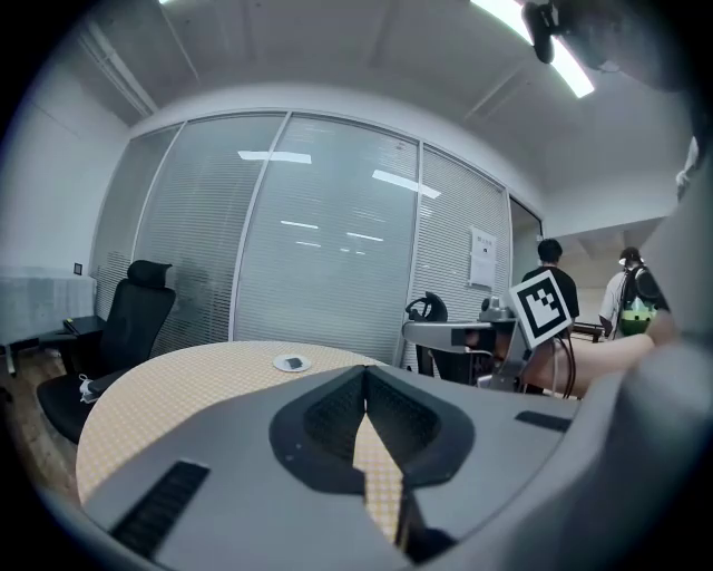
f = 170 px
### From the camera, how far is the point at x=491, y=206, in mm?
1266 millimeters.

### From the camera, how far is the point at x=482, y=152, in mm?
1270 millimeters.

### From the camera, how far is the point at x=270, y=202, in mm?
920 millimeters.

### From the camera, how far is the point at x=408, y=134, in mm?
1079 millimeters.

### From the camera, how far is the point at x=505, y=258, in mm?
1286 millimeters.

### From the camera, how far is the point at x=266, y=385, in mm?
441 millimeters.

